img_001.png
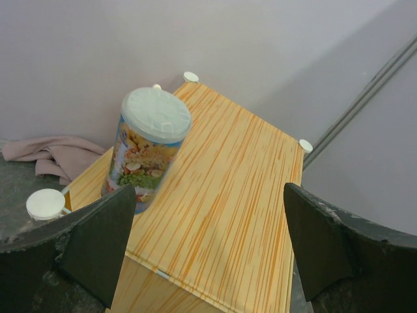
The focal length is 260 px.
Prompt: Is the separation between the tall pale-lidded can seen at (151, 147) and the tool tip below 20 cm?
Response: Yes.

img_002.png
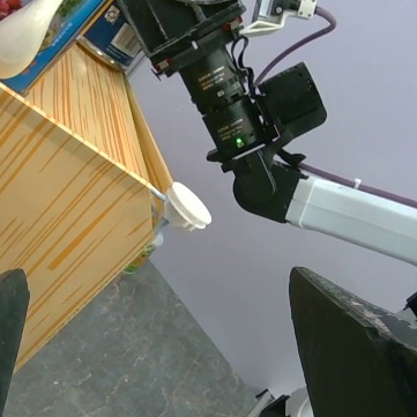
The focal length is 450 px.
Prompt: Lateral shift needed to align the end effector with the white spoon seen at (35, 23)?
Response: Maybe 6.0 cm to the left.

